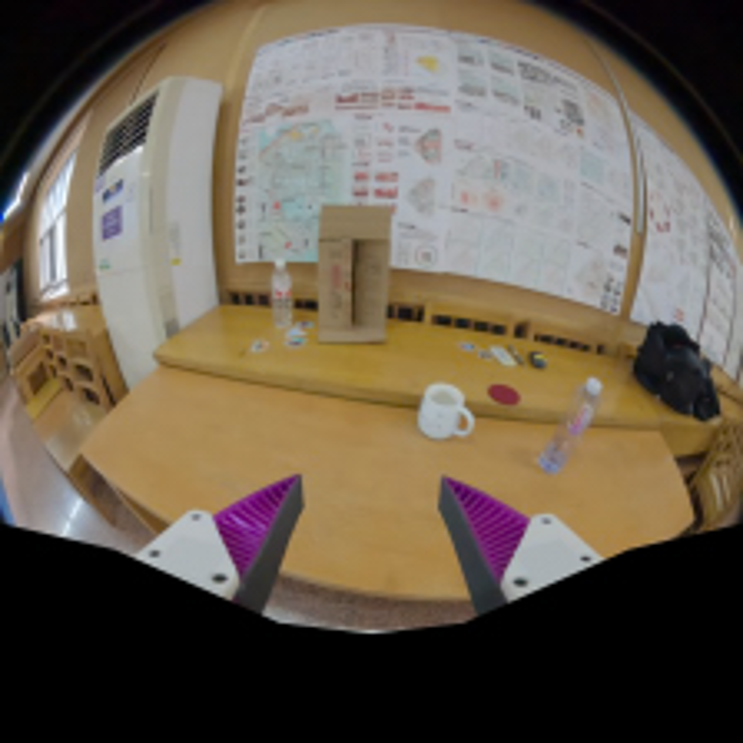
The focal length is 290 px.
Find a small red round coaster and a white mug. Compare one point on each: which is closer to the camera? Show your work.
Small red round coaster: at (505, 396), depth ~ 69.2 cm
White mug: at (442, 409), depth ~ 57.1 cm
Depths: 57.1 < 69.2
Closer to the camera: white mug
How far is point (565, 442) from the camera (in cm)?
48.5
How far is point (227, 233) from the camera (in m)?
1.02
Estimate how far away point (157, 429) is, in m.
0.56
